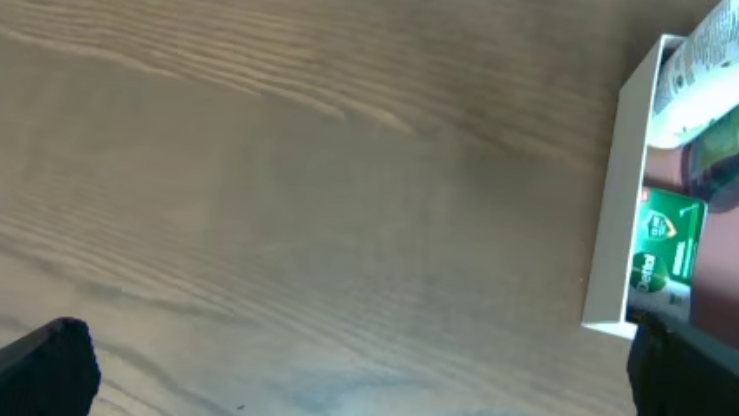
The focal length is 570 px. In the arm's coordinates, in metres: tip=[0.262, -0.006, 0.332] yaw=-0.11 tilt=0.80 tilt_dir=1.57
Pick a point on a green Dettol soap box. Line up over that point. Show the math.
Green Dettol soap box: pixel (670, 213)
Going straight down, the gripper lands at: (401, 346)
Error right in the image ≈ 0.190 m
Error up in the image ≈ 0.087 m
Image right, in the arm's axes = (cos(yaw), sin(yaw)) = (cos(-0.11), sin(-0.11)) = (0.994, -0.110)
Image up, in the arm's axes = (-sin(yaw), cos(yaw)) = (0.110, 0.994)
Move = error right × image right + error up × image up = 0.190 × (0.994, -0.110) + 0.087 × (0.110, 0.994) = (0.198, 0.066) m
New position = tip + move = (0.262, -0.006) + (0.198, 0.066) = (0.460, 0.060) m
Length of the move = √(0.198² + 0.066²) = 0.209 m
Already lined up (within 0.02 m)? 0.209 ≥ 0.02, so no
